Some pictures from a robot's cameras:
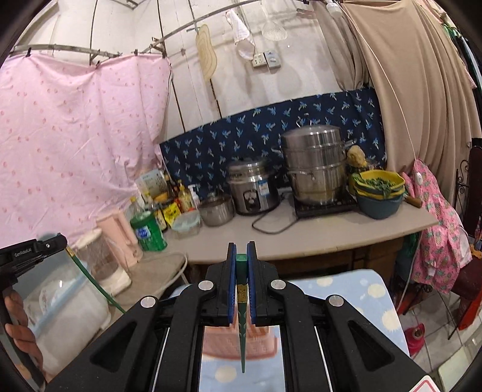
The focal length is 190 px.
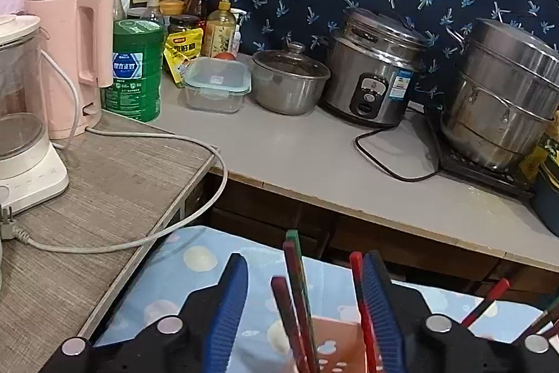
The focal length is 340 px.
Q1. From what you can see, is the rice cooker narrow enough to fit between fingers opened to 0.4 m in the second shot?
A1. yes

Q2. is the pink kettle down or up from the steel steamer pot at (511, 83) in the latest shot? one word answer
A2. up

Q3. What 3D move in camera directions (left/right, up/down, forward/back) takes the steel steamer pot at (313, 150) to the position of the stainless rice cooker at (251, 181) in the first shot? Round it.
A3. 0.23 m to the left, then 0.10 m down, then 0.21 m forward

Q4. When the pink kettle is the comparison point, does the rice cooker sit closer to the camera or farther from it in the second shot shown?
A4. farther

